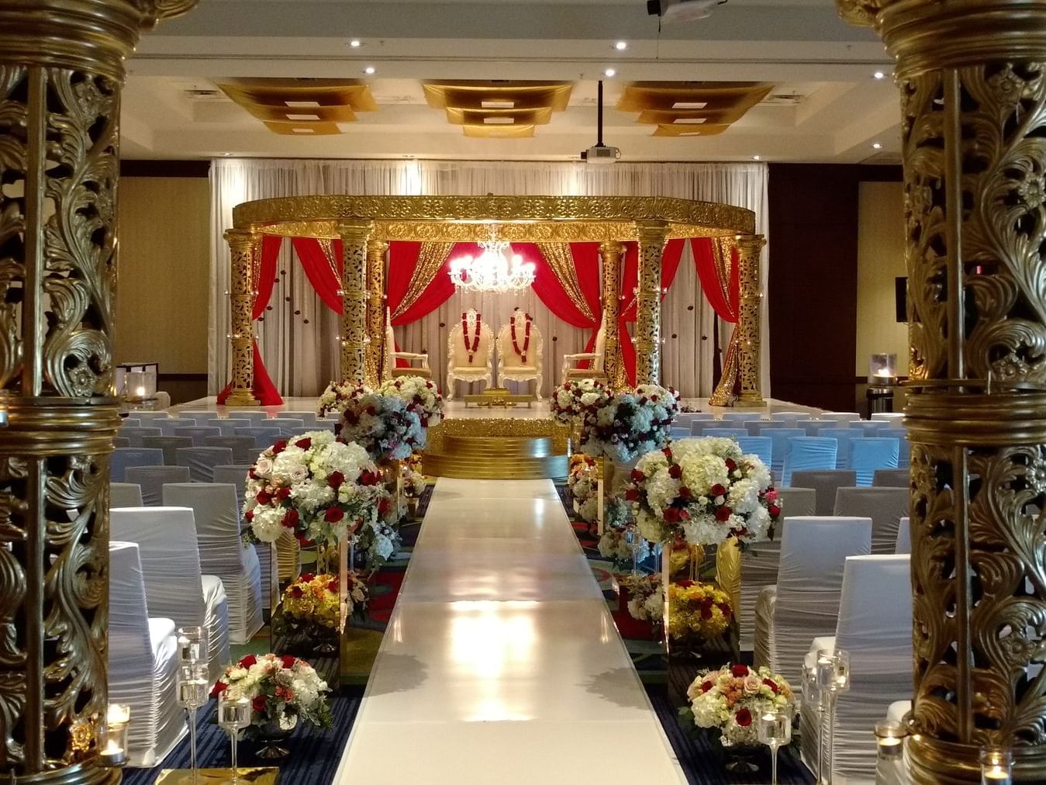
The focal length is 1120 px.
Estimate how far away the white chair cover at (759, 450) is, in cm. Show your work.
Opposite edges: (738, 443), (772, 443)
Actual span ≈ 27.3 cm
Apparent span = 772 - 738 = 34 px
Depth = focal length * actual span / apparent span = 1120 * 27.3 / 34 = 899.3 cm
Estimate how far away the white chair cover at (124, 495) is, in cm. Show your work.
Opposite edges: (109, 495), (142, 495)
Actual span ≈ 17.1 cm
Apparent span = 142 - 109 = 33 px
Depth = focal length * actual span / apparent span = 1120 * 17.1 / 33 = 580.4 cm
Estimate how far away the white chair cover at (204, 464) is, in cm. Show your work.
Opposite edges: (176, 461), (232, 463)
Actual span ≈ 40.8 cm
Apparent span = sqrt((232 - 176)^2 + (463 - 461)^2) = 56 px
Depth = focal length * actual span / apparent span = 1120 * 40.8 / 56 = 816.0 cm
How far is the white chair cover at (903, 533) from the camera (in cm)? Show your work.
Opposite edges: (902, 516), (902, 554)
Actual span ≈ 16.6 cm
Apparent span = 554 - 516 = 38 px
Depth = focal length * actual span / apparent span = 1120 * 16.6 / 38 = 489.3 cm
